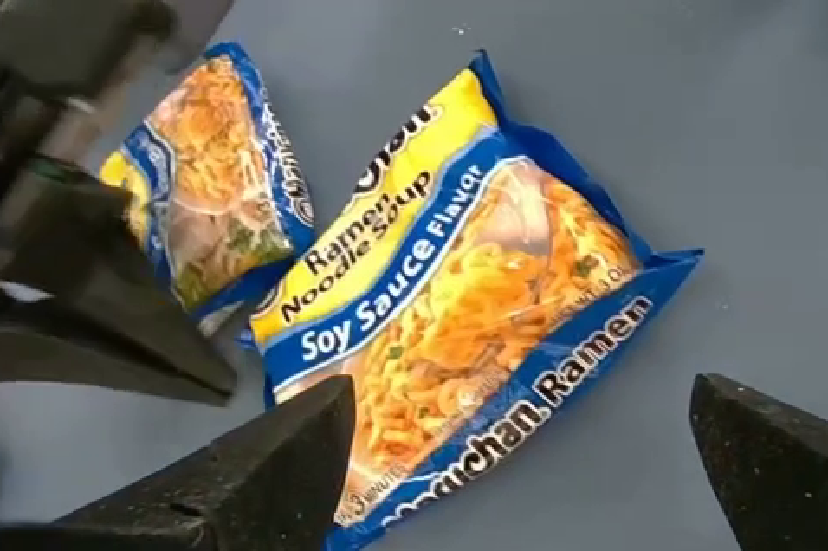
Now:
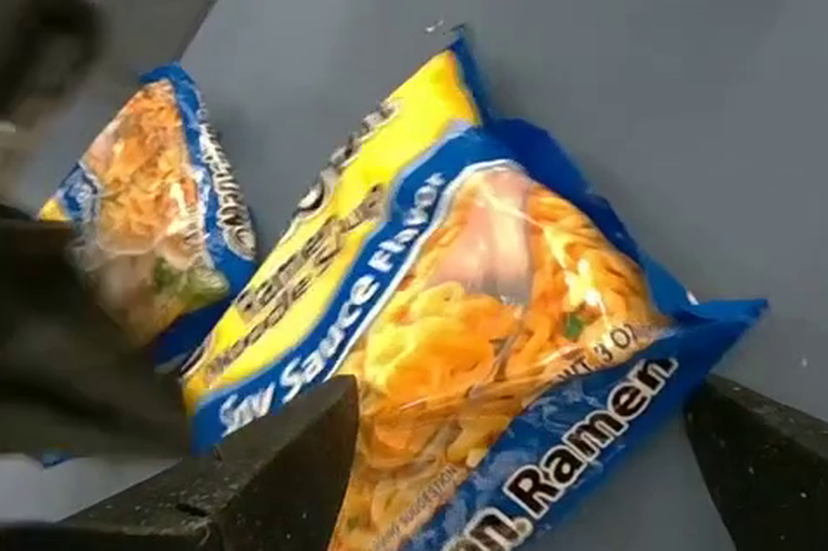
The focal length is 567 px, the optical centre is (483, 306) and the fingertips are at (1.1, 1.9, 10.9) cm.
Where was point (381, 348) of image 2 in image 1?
[442, 289]
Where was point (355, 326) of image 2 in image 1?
[418, 276]
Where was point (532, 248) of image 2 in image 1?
[551, 219]
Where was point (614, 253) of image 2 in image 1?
[604, 223]
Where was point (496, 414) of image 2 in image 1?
[529, 334]
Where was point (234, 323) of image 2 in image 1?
[304, 274]
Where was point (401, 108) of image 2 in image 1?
[439, 113]
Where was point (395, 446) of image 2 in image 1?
[459, 356]
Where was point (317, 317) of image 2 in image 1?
[383, 270]
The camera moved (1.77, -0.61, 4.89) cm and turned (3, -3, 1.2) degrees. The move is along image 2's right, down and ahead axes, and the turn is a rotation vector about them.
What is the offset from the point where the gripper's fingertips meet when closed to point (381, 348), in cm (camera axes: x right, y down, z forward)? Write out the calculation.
Match in image 1: (442, 289)
Lens distortion: small
Without the rotation = (442, 289) rotated by (-3, 3, -1.2) degrees = (472, 319)
Parallax in x = 472 - 381 = 91 px
Pixels from centre = 472 - 483 = -11 px
Depth = (focal length * move right - pixels from centre * move ahead) / parallax = (567 * 1.77 - (-11) * 4.89) / 91 = (1003.59 - (-53.79)) / 91 = 1057.38 / 91 = 11.6 cm
Right of the camera = (x - centre x) * depth / focal length = (381 - 483) * 11.6 / 567 = -2.1 cm
Down from the camera = (y - centre y) * depth / focal length = (348 - 306) * 11.6 / 567 = 0.9 cm
From the fingertips = (right, down, depth) - fingertips = (-2.1, 0.9, 11.6) - (1.1, 1.9, 10.9) = (-3.2, -1.0, 0.7) cm
Between the fingers? maybe
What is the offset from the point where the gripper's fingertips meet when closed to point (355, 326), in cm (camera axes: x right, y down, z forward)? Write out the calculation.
Match in image 1: (418, 276)
Lens distortion: small
Without the rotation = (418, 276) rotated by (-3, 3, -1.2) degrees = (448, 307)
Parallax in x = 448 - 355 = 93 px
Pixels from centre = 448 - 483 = -35 px
Depth = (focal length * move right - pixels from centre * move ahead) / parallax = (567 * 1.77 - (-35) * 4.89) / 93 = (1003.59 - (-171.15)) / 93 = 1174.74 / 93 = 12.6 cm
Right of the camera = (x - centre x) * depth / focal length = (355 - 483) * 12.6 / 567 = -2.8 cm
Down from the camera = (y - centre y) * depth / focal length = (326 - 306) * 12.6 / 567 = 0.4 cm
From the fingertips = (right, down, depth) - fingertips = (-2.8, 0.4, 12.6) - (1.1, 1.9, 10.9) = (-3.9, -1.5, 1.7) cm
Between the fingers? no
